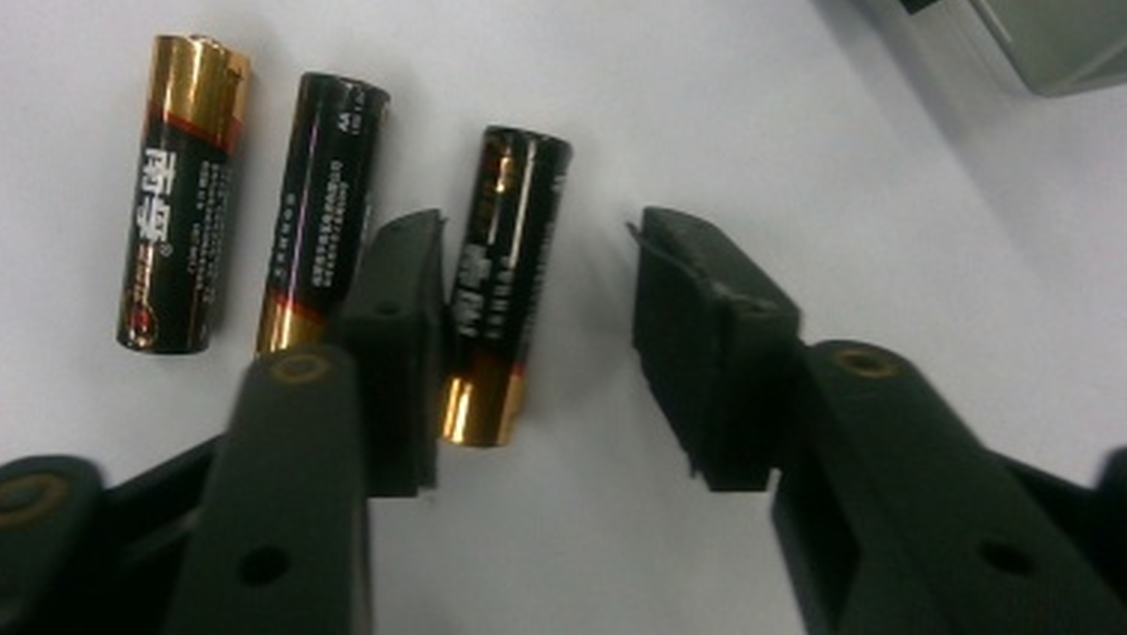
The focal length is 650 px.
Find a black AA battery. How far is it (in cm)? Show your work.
Pixel: (344, 105)
Endpoints: (280, 211), (365, 227)
Size in the image = √((365 - 280)² + (227 - 211)²) = 86 px
True size ≈ 1.3 cm
Distance from the camera = focal length × true size / size in the image = 650 × 1.3 / 86 = 9.8 cm
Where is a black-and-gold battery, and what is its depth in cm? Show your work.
Pixel: (198, 87)
Endpoints: (162, 354), (204, 37)
Size in the image = √((204 - 162)² + (354 - 37)²) = 320 px
True size ≈ 4.9 cm
Distance from the camera = focal length × true size / size in the image = 650 × 4.9 / 320 = 10.0 cm
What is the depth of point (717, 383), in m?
0.073
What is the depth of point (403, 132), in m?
0.109
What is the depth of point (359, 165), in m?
0.101
